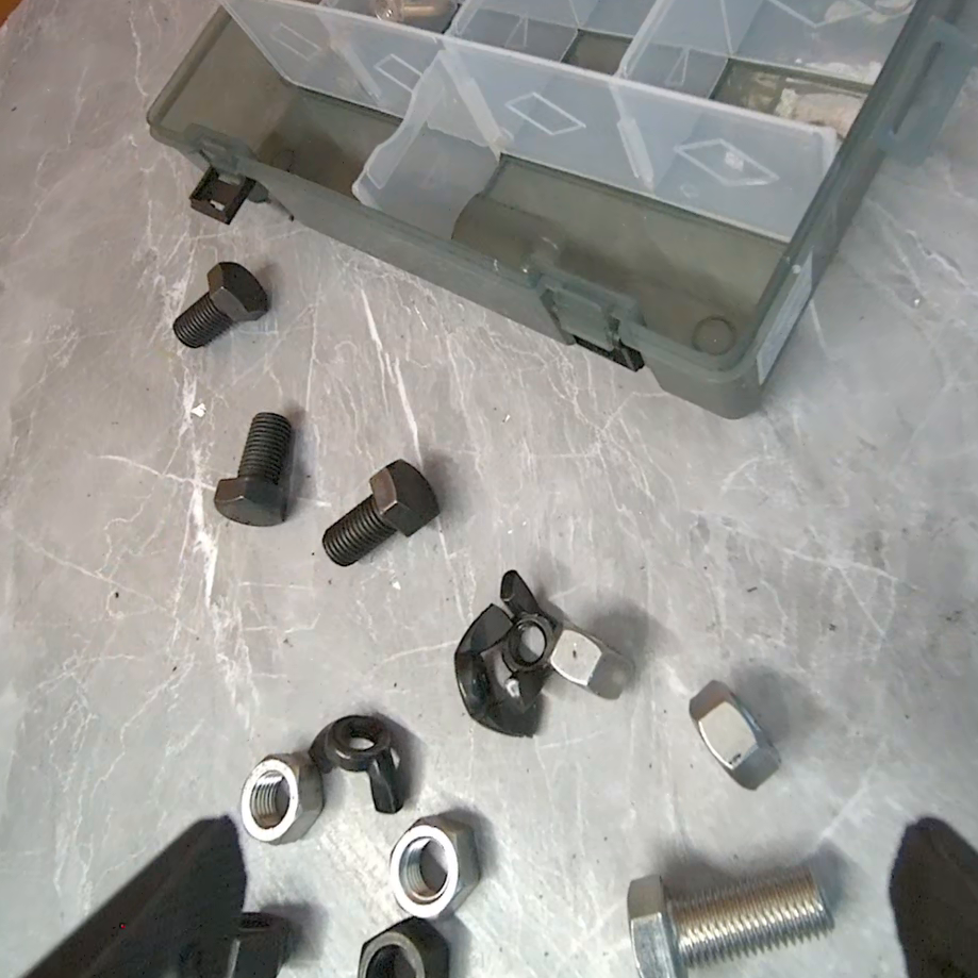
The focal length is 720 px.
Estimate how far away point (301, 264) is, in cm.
33.1
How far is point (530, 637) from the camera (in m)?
0.238
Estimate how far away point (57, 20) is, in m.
0.488
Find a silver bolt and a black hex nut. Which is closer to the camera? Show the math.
Silver bolt: pixel (753, 915), depth ≈ 18.0 cm
Black hex nut: pixel (407, 960), depth ≈ 21.8 cm
Depths: 18.0 < 21.8
Answer: silver bolt
